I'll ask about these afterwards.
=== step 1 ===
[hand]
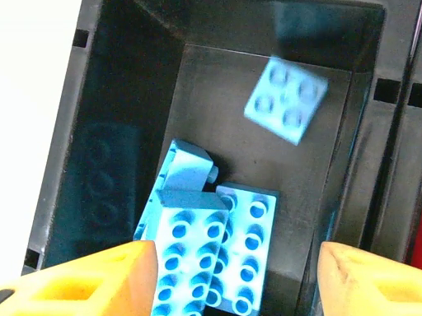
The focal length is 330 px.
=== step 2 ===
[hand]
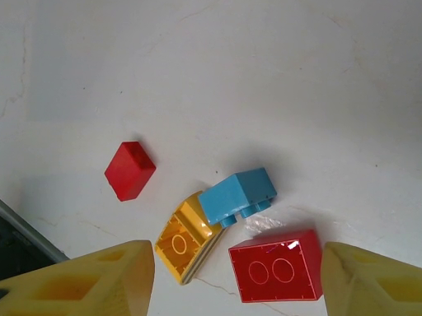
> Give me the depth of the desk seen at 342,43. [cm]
17.2
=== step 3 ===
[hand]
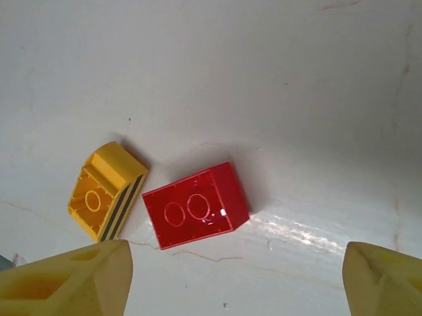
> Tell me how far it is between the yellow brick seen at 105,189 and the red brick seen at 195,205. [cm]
6.0
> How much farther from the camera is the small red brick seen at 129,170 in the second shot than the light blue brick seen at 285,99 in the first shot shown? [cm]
9.6
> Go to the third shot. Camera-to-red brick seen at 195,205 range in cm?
16.2
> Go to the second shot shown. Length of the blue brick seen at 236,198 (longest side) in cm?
4.3
